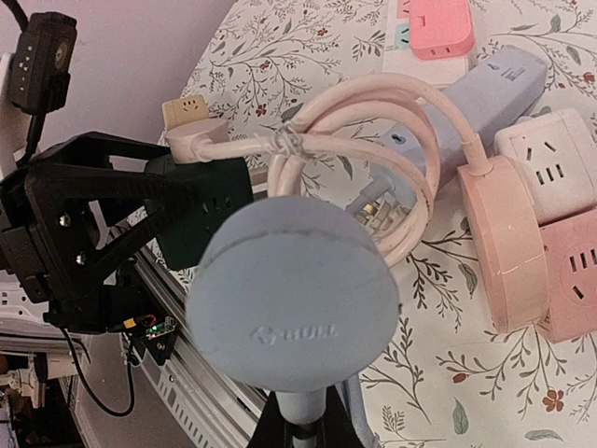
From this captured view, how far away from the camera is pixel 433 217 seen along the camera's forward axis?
0.236 m

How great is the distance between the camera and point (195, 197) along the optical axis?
0.505 feet

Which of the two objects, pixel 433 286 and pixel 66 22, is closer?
pixel 66 22

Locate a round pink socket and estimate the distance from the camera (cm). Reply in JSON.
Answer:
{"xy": [499, 243], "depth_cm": 13.4}

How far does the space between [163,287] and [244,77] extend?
1.042 feet

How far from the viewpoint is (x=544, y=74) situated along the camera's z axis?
0.558 ft

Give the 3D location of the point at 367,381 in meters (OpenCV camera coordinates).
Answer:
(0.056, 0.130, 0.236)

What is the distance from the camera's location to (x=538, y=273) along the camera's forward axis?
125 mm

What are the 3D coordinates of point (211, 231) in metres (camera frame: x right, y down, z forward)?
(-0.046, 0.004, 0.163)

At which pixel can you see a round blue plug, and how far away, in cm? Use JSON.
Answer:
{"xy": [293, 295], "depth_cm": 4.5}

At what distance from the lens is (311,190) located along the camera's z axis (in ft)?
1.008

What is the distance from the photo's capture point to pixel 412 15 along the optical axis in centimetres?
22.7

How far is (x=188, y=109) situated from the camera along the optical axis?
0.371m

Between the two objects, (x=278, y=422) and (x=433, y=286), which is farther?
(x=433, y=286)

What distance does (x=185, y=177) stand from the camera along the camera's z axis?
151 millimetres

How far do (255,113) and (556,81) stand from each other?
33.3cm

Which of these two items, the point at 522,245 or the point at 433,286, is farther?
the point at 433,286

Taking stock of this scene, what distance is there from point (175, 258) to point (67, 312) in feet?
0.898

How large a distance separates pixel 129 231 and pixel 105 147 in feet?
0.255

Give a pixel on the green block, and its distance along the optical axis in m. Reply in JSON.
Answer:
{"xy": [200, 210], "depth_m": 0.157}
